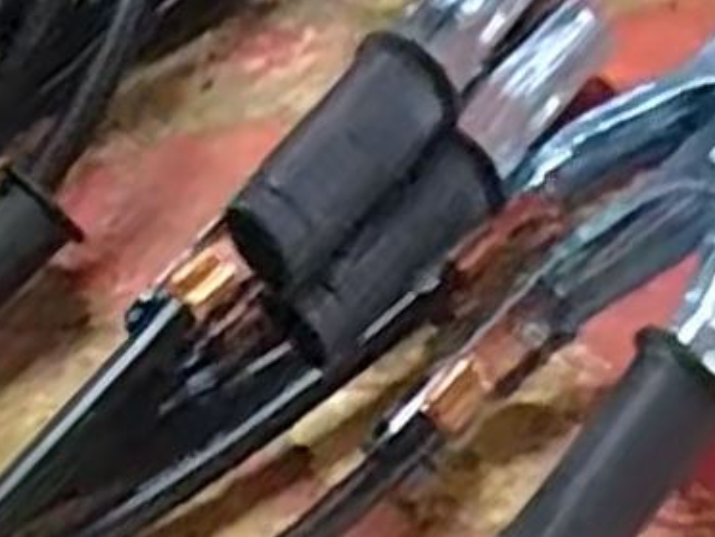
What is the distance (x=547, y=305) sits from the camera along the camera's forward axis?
1.056 ft

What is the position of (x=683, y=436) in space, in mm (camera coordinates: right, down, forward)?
(59, 30, 269)

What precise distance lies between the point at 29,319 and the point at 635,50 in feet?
0.55

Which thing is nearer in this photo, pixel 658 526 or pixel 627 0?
pixel 658 526

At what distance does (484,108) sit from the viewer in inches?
13.21

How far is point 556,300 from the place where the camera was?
1.056ft

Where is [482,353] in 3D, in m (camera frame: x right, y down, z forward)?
(0.027, 0.018, 0.321)

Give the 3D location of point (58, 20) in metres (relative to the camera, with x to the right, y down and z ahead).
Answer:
(-0.071, -0.059, 0.360)

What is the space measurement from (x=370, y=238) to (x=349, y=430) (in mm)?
67

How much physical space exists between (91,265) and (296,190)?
0.12 m

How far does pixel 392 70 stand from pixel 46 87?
0.345ft

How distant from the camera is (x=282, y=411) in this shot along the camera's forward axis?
32.7 centimetres

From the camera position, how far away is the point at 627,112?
342 mm

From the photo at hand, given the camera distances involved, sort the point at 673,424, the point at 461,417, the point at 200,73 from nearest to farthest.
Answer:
the point at 673,424 → the point at 461,417 → the point at 200,73

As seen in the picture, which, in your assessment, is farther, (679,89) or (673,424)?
(679,89)

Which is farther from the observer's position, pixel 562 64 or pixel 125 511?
pixel 562 64

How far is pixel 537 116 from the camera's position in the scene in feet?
1.14

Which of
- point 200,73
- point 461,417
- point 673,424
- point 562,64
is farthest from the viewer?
point 200,73

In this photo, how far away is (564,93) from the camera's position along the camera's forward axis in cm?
35.7

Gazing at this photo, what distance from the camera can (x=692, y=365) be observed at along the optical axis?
270 millimetres

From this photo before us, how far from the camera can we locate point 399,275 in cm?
29.3

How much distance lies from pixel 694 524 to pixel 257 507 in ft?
0.32

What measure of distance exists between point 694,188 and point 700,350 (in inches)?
2.26
